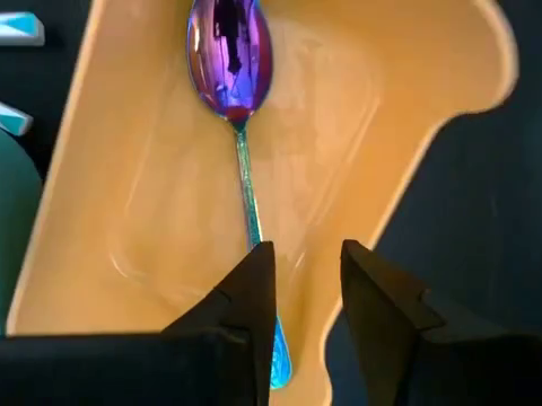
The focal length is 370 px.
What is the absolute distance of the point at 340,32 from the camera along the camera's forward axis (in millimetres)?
187

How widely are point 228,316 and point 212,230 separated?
15.2 centimetres

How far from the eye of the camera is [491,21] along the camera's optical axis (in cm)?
13.0

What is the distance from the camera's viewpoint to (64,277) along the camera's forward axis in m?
0.156

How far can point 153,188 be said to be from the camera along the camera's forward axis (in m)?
0.202

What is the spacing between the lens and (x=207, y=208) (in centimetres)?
21.0

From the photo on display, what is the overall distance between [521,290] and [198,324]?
286 millimetres

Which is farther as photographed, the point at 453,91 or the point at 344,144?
the point at 344,144

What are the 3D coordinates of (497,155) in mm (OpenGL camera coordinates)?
(143, 30, -233)

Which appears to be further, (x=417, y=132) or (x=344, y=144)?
(x=344, y=144)

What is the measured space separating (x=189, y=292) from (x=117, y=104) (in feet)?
0.393

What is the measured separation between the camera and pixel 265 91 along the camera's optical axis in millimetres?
186

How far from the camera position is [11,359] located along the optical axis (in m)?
0.035

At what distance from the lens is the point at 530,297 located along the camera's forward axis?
0.270 metres

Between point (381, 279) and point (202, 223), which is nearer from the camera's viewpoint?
point (381, 279)

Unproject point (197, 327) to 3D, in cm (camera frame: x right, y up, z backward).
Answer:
(-1.2, -2.1, -6.0)

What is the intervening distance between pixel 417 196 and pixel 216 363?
219 millimetres

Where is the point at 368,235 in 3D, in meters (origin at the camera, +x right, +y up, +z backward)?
(0.048, -0.016, -0.180)

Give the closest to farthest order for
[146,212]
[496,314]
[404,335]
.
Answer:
[404,335] < [146,212] < [496,314]

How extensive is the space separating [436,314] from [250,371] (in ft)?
0.112

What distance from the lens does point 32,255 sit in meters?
0.127

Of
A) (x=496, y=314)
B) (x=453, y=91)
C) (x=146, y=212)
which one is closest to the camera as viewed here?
(x=453, y=91)

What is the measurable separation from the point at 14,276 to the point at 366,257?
136mm
